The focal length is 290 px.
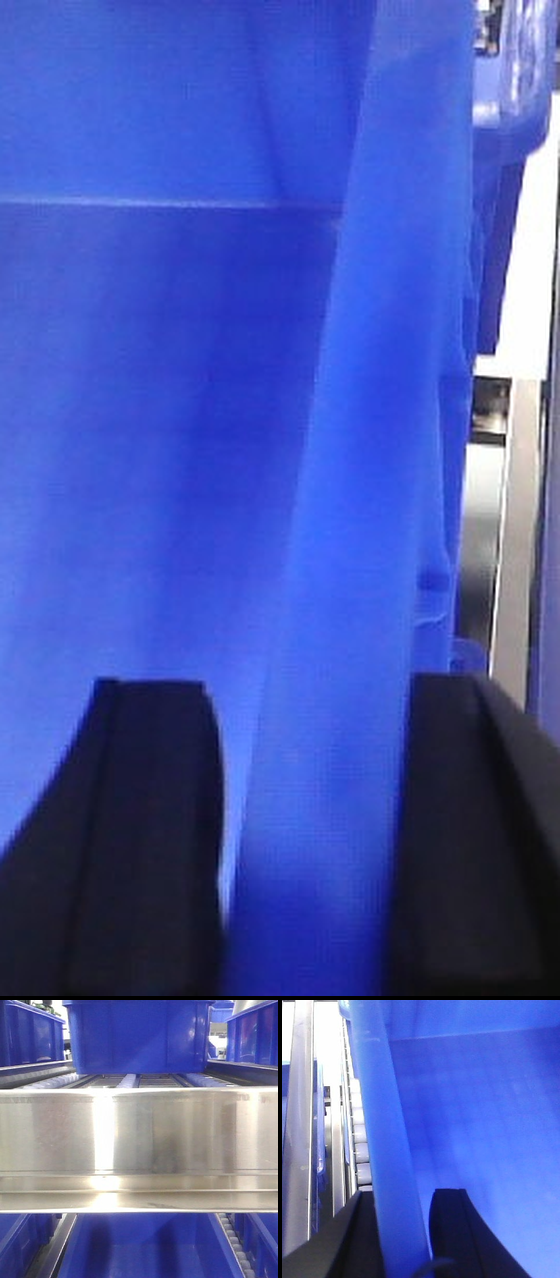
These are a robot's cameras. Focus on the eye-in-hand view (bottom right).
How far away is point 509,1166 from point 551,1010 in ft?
0.60

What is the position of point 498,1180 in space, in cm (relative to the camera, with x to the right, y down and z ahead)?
(7.3, 3.9, 28.1)

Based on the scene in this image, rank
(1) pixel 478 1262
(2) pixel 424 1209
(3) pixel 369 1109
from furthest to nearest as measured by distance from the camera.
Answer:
(2) pixel 424 1209
(3) pixel 369 1109
(1) pixel 478 1262

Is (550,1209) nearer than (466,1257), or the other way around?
(466,1257)

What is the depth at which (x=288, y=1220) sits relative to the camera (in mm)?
322

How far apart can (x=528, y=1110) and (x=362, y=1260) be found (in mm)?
274

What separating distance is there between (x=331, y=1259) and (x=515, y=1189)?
239mm

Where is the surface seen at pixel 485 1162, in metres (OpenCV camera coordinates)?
(0.062, 0.023, 0.285)

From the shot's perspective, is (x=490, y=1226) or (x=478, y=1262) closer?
(x=478, y=1262)

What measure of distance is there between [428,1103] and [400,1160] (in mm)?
198

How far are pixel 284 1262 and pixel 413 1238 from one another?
0.04 m

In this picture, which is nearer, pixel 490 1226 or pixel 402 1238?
pixel 402 1238

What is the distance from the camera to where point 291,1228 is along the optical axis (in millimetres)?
318

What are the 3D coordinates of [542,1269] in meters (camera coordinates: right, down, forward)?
(0.103, 0.112, 0.260)

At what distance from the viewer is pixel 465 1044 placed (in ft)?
1.08

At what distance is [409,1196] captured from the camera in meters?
0.10

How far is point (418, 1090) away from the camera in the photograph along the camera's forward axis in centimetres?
30.2

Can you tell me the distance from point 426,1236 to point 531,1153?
23.3 cm

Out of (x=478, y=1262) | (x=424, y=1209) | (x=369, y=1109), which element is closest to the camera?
(x=478, y=1262)

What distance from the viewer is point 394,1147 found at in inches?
4.34

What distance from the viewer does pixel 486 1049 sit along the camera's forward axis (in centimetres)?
32.9

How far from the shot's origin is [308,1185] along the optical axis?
0.35 metres

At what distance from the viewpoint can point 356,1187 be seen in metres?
0.37
